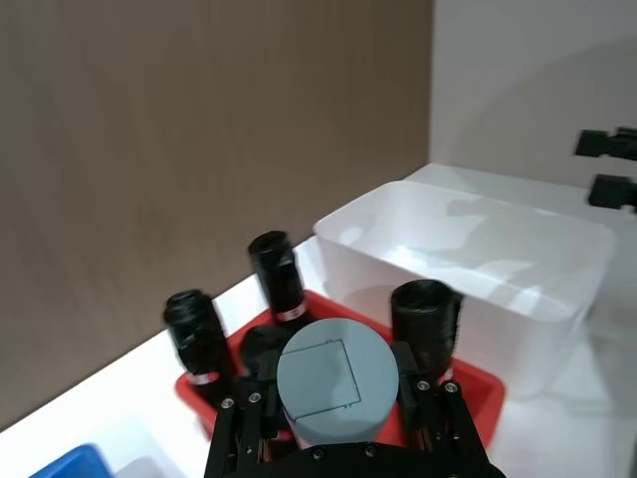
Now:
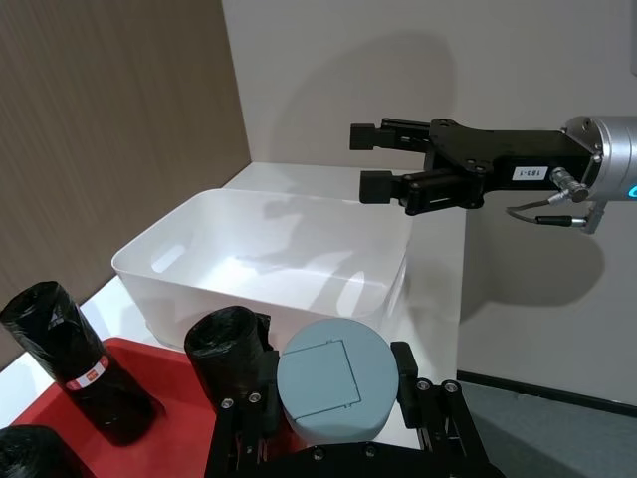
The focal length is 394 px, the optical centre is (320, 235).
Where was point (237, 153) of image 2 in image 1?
[416, 154]
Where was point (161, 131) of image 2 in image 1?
[359, 124]
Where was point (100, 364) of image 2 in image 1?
[302, 306]
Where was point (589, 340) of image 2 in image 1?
out of view
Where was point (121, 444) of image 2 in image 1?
hidden
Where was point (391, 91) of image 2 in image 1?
[606, 102]
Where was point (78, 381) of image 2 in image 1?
[284, 314]
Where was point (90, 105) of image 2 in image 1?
[311, 95]
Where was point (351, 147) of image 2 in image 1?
[577, 153]
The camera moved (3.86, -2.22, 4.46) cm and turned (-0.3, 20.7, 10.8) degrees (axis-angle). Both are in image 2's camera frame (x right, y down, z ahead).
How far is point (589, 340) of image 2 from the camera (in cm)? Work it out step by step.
Same point in image 1: out of view, so can't triangulate
Estimated depth ≈ 91.0 cm
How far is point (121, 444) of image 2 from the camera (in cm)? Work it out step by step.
Same point in image 1: hidden, so can't triangulate
Estimated depth ≈ 34.6 cm
